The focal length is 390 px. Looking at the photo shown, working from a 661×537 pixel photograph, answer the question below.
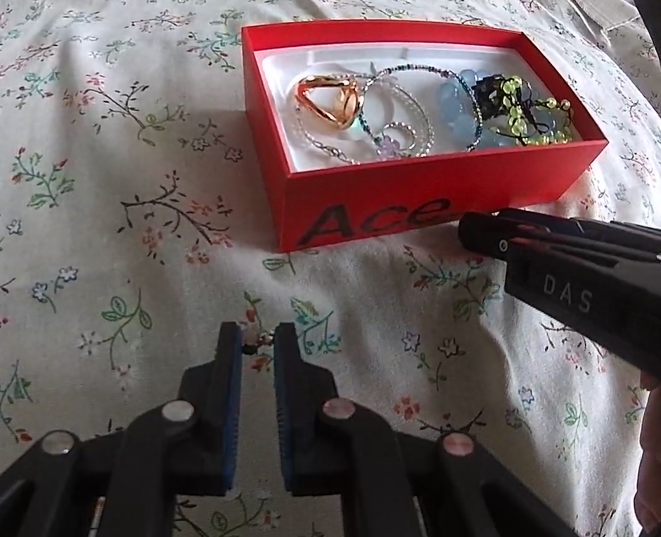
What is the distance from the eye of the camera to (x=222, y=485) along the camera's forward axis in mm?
66

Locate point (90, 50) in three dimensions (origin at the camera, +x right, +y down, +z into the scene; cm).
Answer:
(-15.9, -15.0, 19.9)

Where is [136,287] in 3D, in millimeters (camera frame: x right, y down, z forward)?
(-79, 9, 146)

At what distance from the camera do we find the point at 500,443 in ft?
0.474

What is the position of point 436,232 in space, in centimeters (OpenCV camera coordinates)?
(5.1, -1.6, 18.2)

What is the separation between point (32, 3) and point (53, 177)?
0.882 feet

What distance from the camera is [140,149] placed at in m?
0.166

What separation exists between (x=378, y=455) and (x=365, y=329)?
9.5 cm

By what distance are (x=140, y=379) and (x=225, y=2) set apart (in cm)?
29.9

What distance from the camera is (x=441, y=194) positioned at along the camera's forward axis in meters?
0.157

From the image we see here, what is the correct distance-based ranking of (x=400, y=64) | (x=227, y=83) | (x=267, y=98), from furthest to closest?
1. (x=227, y=83)
2. (x=400, y=64)
3. (x=267, y=98)

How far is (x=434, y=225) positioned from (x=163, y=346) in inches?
5.23

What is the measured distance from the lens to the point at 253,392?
0.142m

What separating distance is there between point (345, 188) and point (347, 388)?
3.03 inches

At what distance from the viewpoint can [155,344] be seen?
14.0cm

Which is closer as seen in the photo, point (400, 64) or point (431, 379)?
point (431, 379)

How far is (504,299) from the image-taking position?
0.168m

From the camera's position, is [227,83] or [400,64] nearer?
[400,64]

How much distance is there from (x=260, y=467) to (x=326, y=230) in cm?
9.7

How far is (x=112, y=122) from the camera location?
0.166 m

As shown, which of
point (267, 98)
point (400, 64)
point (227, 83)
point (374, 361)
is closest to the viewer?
point (267, 98)

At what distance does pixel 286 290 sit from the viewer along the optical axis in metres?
0.159

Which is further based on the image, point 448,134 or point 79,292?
point 448,134
